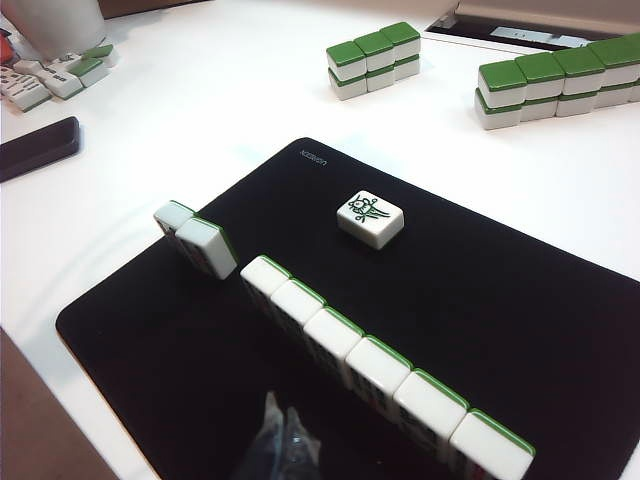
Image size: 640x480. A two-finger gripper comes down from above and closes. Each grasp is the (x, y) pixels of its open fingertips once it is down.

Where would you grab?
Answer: [[341, 253], [400, 202]]

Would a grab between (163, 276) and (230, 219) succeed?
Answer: Yes

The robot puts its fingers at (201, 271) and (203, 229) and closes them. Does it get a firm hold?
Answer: No

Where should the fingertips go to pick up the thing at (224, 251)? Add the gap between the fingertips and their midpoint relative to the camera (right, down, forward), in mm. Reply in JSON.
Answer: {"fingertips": [[175, 275], [223, 222]], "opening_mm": 61, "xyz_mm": [-102, 8, 370]}

